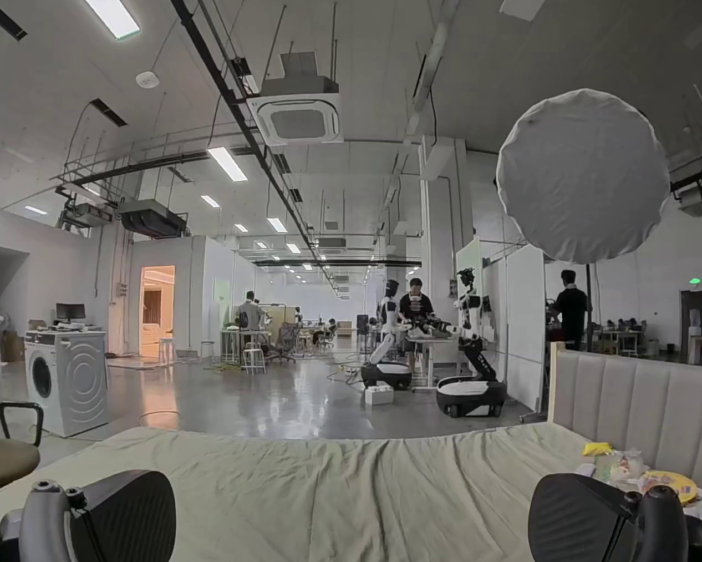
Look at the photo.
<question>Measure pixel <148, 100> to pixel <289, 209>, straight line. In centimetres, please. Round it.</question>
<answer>418 cm</answer>
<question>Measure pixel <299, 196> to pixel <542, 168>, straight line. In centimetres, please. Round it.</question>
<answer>847 cm</answer>
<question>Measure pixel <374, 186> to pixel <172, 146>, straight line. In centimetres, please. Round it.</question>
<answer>530 cm</answer>
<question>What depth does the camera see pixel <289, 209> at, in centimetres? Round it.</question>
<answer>760 cm</answer>
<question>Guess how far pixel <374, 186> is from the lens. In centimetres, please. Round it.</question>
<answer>854 cm</answer>
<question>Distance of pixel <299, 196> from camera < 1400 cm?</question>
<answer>yes</answer>
